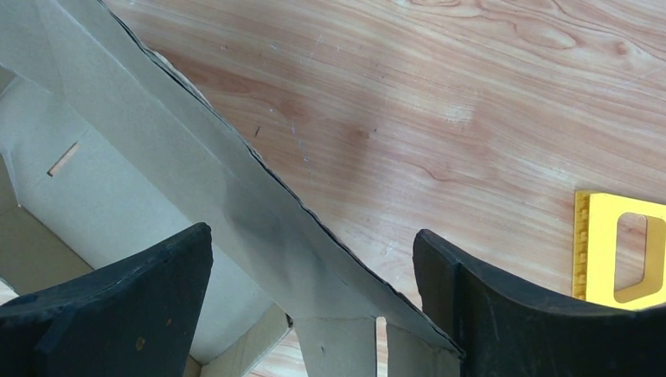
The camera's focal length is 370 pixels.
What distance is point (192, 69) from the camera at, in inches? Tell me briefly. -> Point (192, 69) is at a depth of 9.5in.
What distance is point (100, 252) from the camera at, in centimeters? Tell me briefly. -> The distance from the camera to point (100, 252) is 25.7cm.
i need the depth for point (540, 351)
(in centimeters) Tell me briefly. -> The z-distance from the camera to point (540, 351) is 6.1cm.
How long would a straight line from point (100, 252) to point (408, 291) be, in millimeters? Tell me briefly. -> Point (100, 252) and point (408, 291) sit about 222mm from each other.
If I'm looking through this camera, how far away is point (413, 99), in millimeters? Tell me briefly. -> The distance from the camera to point (413, 99) is 251mm.
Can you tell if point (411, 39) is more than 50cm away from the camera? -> No
